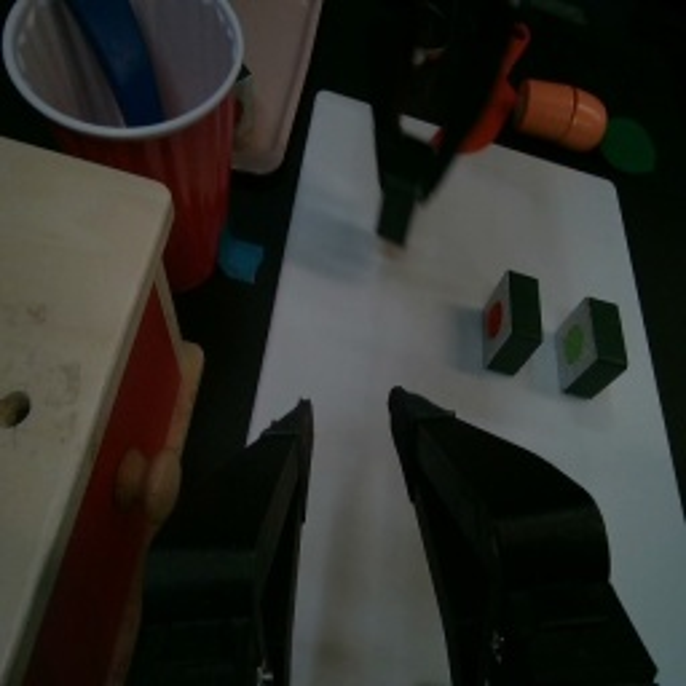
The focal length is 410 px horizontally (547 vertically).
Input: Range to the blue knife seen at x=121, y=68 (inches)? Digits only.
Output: 7.9
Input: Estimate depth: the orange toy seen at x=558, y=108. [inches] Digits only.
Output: 13.5
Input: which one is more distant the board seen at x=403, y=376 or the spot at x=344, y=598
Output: board seen at x=403, y=376
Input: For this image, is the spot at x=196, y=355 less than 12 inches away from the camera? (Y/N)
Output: Y
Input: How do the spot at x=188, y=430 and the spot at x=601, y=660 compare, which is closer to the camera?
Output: spot at x=601, y=660
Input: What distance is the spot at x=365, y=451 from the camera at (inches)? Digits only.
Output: 9.2
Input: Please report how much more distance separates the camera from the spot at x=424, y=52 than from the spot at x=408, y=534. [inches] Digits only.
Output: 5.2
